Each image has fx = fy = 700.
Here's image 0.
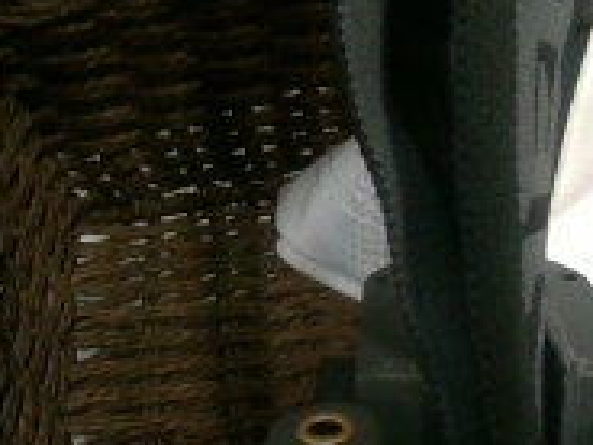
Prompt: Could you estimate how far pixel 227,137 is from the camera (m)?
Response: 0.272

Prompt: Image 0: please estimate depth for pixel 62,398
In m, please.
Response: 0.239

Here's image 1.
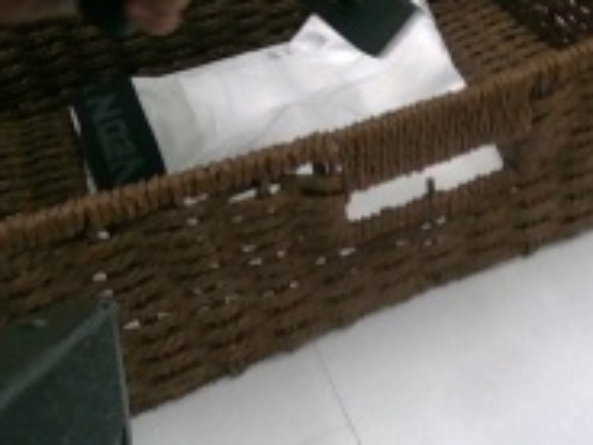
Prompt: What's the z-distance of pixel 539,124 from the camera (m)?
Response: 0.276

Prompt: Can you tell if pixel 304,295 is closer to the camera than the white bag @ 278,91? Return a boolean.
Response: True

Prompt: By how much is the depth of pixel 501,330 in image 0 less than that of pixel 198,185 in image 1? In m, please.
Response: 0.171

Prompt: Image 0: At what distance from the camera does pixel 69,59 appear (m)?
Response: 0.241

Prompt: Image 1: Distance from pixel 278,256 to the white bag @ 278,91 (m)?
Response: 0.189

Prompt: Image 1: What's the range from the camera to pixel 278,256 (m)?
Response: 0.283

